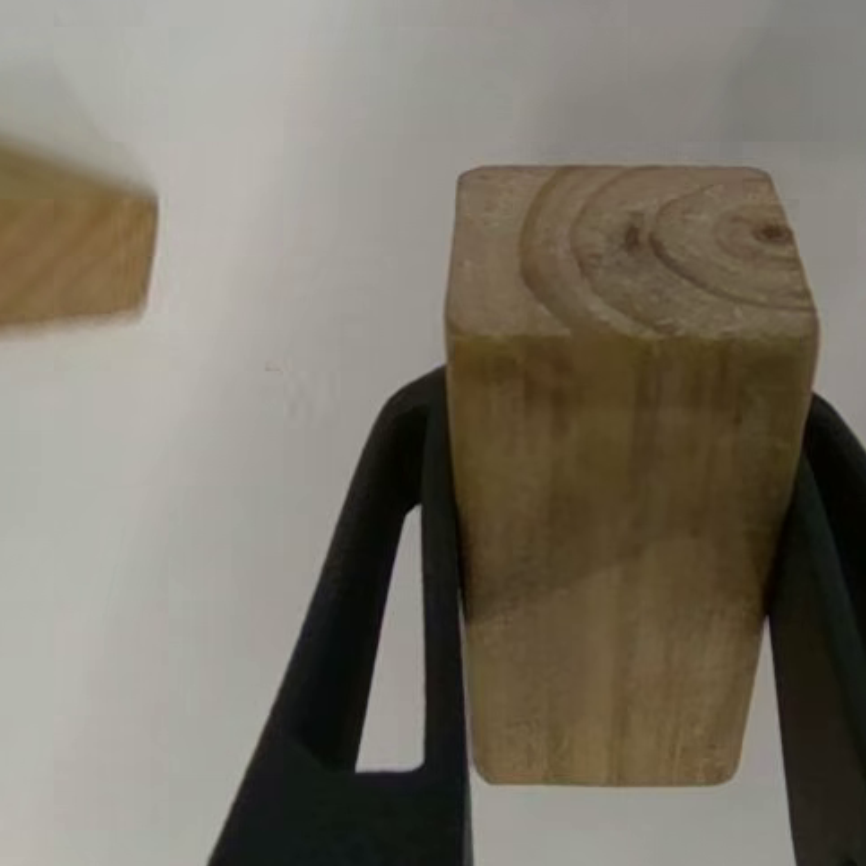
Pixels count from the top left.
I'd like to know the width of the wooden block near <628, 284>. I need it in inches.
Approximately 1.1 in.
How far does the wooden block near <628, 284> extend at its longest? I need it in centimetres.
Approximately 6.2 cm.
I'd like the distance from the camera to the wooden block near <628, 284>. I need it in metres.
Approximately 0.092 m.
